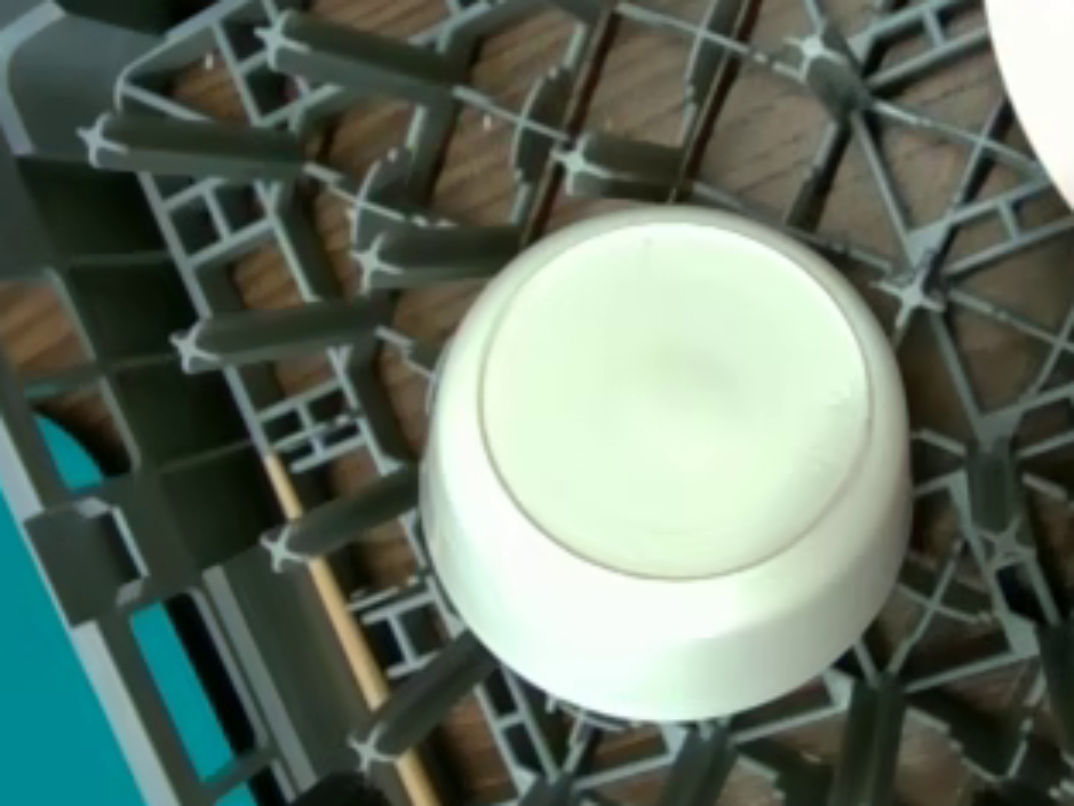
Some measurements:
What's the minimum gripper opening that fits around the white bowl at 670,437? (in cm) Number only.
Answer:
9.9
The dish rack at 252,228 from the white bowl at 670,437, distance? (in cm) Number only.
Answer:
18.0
